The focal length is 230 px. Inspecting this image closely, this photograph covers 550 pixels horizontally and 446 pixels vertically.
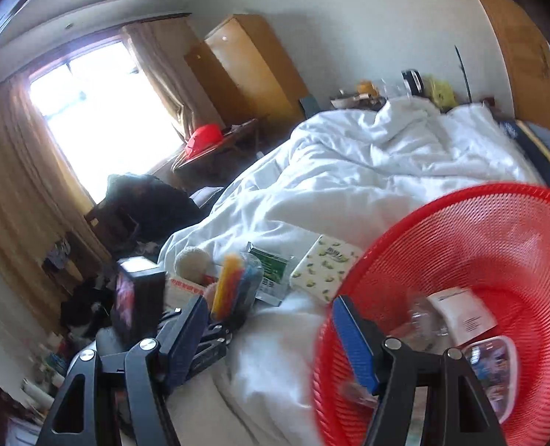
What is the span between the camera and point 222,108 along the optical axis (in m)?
2.324

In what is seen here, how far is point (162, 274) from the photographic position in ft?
0.521

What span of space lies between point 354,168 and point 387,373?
52.1 cm

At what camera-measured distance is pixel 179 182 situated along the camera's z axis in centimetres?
198.3

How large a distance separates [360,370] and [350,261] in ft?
0.658

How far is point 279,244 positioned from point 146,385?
27.0 centimetres

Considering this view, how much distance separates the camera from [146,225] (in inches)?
51.02

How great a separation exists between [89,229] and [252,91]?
193.4 centimetres

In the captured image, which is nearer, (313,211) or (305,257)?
(305,257)

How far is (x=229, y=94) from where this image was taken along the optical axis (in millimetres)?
2154

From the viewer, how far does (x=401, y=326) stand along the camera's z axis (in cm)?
21.1

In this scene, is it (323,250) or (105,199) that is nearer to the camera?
(323,250)

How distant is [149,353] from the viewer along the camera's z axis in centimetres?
6.0

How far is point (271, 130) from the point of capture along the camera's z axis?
6.841 feet

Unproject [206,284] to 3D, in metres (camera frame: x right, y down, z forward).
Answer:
(-0.110, 0.097, 0.342)

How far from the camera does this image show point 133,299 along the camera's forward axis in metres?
0.139

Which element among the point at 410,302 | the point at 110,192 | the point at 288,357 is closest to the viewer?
the point at 288,357

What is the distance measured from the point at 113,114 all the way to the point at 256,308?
2303mm

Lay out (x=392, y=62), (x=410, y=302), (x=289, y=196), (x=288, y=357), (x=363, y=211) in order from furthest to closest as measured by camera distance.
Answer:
(x=392, y=62) > (x=289, y=196) > (x=363, y=211) > (x=410, y=302) > (x=288, y=357)

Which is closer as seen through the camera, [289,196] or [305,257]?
[305,257]

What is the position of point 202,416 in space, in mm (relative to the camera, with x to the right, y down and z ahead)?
(-66, 174, 141)

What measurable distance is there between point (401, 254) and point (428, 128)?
54.4 cm

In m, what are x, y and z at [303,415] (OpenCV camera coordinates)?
(0.024, 0.154, 0.132)
